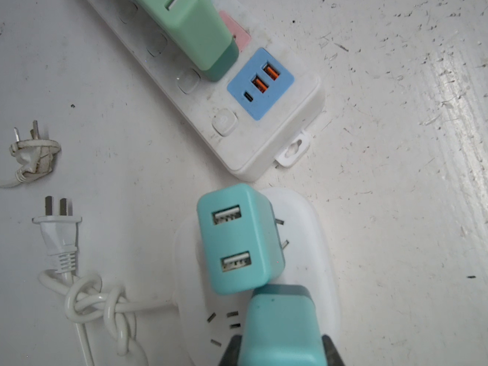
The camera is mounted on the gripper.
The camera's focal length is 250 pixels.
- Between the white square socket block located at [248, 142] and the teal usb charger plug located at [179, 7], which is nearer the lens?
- The teal usb charger plug
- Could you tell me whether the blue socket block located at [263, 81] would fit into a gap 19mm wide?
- No
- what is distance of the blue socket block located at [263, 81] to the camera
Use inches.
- 6.2in
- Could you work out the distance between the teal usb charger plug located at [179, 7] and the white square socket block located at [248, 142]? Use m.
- 0.070m
